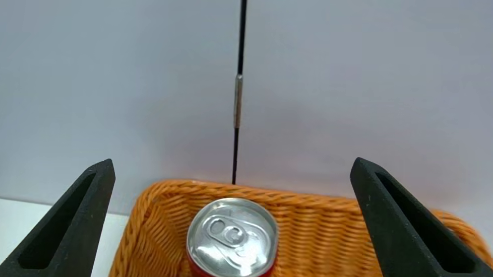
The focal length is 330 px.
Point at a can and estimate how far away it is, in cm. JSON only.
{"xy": [233, 234], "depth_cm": 23.1}
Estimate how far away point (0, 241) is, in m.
0.387
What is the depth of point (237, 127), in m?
0.271
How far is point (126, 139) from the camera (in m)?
0.301
